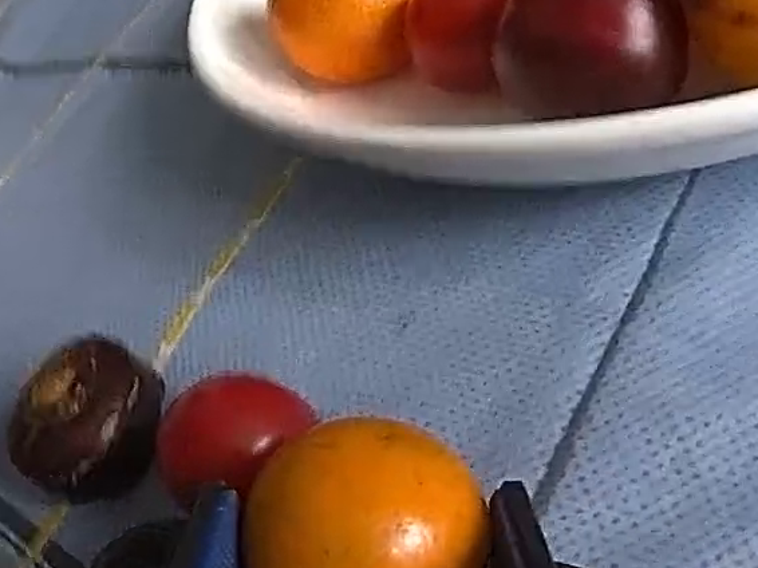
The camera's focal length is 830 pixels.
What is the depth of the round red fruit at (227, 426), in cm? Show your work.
True span ≈ 2.8 cm
Endpoints: (166, 487), (274, 381)
Apparent span = √((274 - 166)² + (487 - 381)²) = 151 px
Distance from the camera = focal length · true span / apparent span = 830 · 2.8 / 151 = 15.4 cm
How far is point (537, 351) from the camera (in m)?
0.156
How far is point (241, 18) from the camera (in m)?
0.235
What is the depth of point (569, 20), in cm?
14.7
